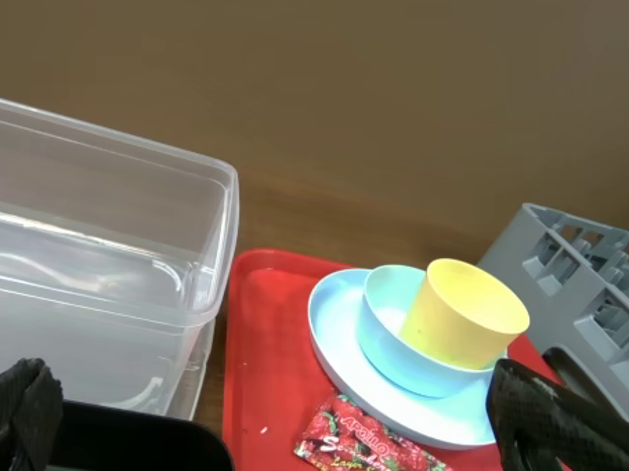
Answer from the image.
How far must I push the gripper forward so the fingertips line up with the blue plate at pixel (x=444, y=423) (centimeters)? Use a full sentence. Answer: Depth-wise, along the approach, the blue plate at pixel (x=444, y=423) lies in front of the fingers by 16cm.
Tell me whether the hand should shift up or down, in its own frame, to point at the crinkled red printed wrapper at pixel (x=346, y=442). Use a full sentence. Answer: In gripper coordinates, the vertical direction toward the crinkled red printed wrapper at pixel (x=346, y=442) is down.
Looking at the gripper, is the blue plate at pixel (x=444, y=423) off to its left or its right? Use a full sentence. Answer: For alignment with the blue plate at pixel (x=444, y=423), the direction of travel is right.
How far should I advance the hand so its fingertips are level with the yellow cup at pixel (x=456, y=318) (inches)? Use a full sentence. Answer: The axial distance from the jaws to the yellow cup at pixel (x=456, y=318) is 7in.
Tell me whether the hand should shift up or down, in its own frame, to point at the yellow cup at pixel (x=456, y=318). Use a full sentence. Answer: For pointing at the yellow cup at pixel (x=456, y=318), the required vertical shift in the end effector's frame is down.
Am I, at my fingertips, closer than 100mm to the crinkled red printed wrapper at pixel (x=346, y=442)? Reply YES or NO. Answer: NO
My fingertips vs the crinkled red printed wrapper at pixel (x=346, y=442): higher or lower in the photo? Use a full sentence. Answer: The fingertips are higher in the photo.
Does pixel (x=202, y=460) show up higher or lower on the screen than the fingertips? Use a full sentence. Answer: Pixel (x=202, y=460) is lower in the picture.
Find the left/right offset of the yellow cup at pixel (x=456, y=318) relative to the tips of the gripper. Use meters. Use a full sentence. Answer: Centering the tool tip on the yellow cup at pixel (x=456, y=318) calls for a sideways translation of 0.12m to the right.
